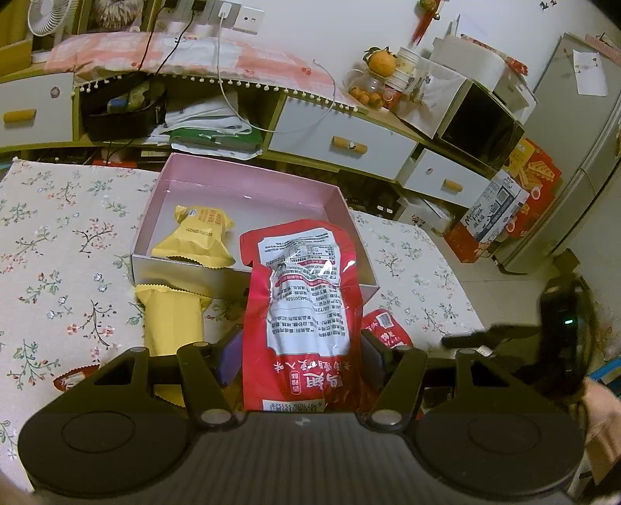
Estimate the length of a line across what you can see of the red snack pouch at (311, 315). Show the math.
Real size: about 5.7 cm
Opposite edges: (245, 317), (361, 315)
Size in the image = sqrt((361 - 245)^2 + (317 - 315)^2) = 116 px
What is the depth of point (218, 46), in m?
0.554
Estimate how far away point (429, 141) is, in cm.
86.6
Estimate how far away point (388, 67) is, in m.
0.779
